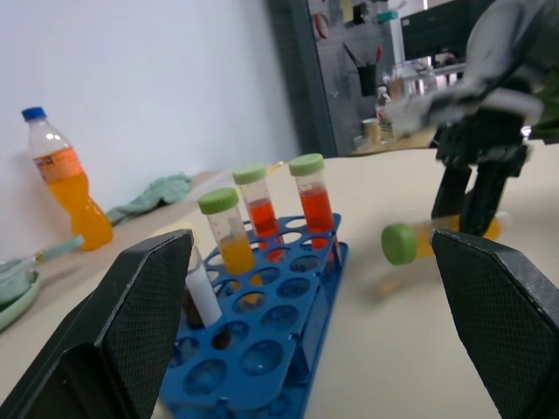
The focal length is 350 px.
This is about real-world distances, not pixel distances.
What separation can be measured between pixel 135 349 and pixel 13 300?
478mm

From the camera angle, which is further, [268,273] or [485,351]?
[268,273]

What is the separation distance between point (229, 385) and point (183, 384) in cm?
3.2

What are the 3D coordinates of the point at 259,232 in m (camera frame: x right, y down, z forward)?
(-0.021, 0.025, 0.374)

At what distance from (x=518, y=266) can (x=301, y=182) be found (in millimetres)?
272

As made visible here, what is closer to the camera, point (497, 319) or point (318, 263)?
point (497, 319)

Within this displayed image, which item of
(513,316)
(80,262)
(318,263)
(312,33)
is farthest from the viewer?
(312,33)

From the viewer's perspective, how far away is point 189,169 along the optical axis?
89.9 centimetres

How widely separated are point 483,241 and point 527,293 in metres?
0.022

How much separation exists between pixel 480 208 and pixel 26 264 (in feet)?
1.779

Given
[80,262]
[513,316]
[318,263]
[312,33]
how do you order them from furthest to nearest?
[312,33] → [80,262] → [318,263] → [513,316]

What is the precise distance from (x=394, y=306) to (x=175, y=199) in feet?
1.865

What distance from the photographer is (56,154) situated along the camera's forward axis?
551mm

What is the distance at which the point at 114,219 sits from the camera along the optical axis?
0.697 m

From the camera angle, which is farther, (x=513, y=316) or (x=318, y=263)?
(x=318, y=263)

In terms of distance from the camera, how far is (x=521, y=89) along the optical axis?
0.815ft

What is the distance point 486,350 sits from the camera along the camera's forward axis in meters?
0.076

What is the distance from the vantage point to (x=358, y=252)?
14.90 inches

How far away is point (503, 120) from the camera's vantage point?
0.255 metres

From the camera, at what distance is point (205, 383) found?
0.209 meters

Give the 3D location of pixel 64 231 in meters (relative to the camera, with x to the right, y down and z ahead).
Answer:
(-0.403, 0.043, 0.643)

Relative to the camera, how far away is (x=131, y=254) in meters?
0.076

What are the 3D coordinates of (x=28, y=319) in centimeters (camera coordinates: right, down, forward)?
(-31.4, 13.9, 42.8)
